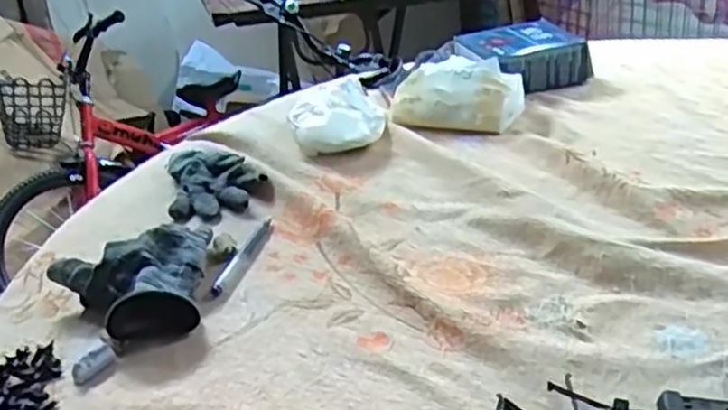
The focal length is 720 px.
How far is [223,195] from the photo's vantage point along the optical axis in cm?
73.1

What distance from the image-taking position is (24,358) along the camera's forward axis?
52.3 cm

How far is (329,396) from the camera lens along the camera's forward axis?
463mm

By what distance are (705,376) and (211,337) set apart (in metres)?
0.335

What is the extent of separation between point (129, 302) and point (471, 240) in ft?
0.938

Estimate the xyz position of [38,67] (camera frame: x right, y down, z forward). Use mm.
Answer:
(-1125, -476, 2492)

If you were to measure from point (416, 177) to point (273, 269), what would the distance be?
209 mm

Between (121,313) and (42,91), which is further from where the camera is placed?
(42,91)

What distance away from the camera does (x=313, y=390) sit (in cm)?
47.1

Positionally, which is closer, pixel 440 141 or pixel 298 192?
pixel 298 192

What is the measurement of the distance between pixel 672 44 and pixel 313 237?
2.324 feet

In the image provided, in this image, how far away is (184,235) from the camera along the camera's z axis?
602 mm

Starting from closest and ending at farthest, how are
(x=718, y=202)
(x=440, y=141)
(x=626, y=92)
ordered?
1. (x=718, y=202)
2. (x=440, y=141)
3. (x=626, y=92)

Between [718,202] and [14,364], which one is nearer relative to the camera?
[14,364]

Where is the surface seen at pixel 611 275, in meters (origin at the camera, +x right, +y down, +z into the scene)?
(0.187, 0.054, 0.545)

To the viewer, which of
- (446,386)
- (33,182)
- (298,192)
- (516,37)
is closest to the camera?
(446,386)

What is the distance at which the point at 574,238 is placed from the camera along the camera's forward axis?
0.575 metres

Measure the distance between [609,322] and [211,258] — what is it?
325mm

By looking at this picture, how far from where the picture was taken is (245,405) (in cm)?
46.3

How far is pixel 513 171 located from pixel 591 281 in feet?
0.711

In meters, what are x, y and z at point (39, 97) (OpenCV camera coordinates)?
(-0.963, -0.320, 2.139)

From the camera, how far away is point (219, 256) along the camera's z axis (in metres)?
0.625

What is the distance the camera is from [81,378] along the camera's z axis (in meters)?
0.498
